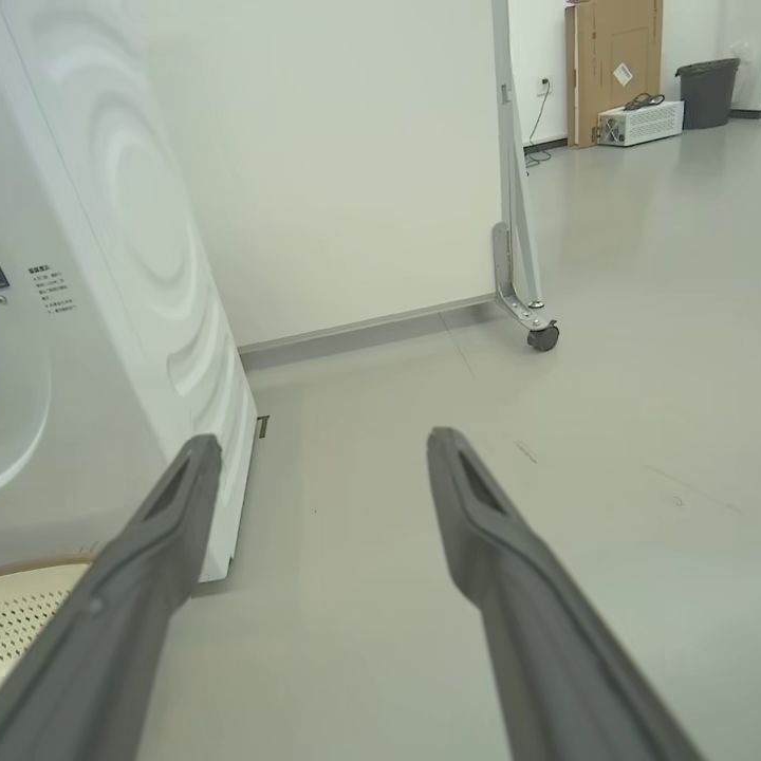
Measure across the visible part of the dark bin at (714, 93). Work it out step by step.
Real size ≈ 26.2 cm
Edges: (681, 97), (733, 91)
Size in pixels = √((733 - 681)² + (97 - 91)²) = 52 px
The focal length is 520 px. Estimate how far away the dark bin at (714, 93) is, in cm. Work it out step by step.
Distance from the camera = focal length × real size / size in pixels = 520 × 26.2 / 52 = 262.0 cm
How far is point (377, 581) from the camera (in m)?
0.641
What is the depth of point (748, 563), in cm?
54.5
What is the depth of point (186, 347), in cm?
67.6
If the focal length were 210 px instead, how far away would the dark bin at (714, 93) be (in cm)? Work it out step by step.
Distance from the camera = focal length × real size / size in pixels = 210 × 26.2 / 52 = 105.8 cm
